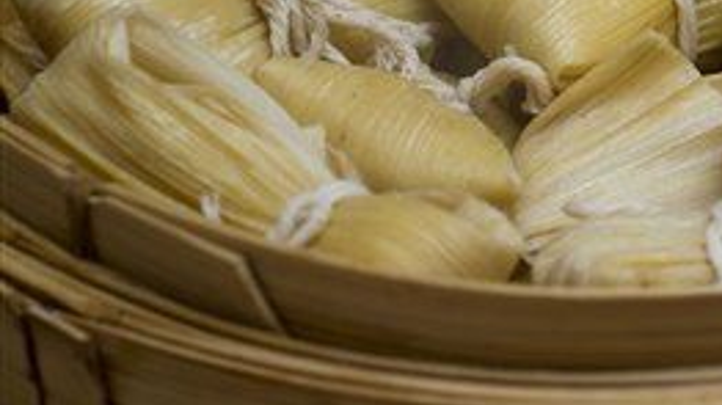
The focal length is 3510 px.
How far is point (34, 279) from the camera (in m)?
0.817
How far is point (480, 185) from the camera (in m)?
0.864
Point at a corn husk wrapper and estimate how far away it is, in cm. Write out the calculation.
Pixel: (235, 152)
Opposite edges: (48, 70), (511, 268)
Apparent size = √((511 − 48)² + (268 − 70)²) = 504 px
Actual size ≈ 12.2 cm
Depth = focal length × actual size / apparent size = 3510 × 12.2 / 504 = 85.0 cm
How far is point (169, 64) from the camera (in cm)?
86.7
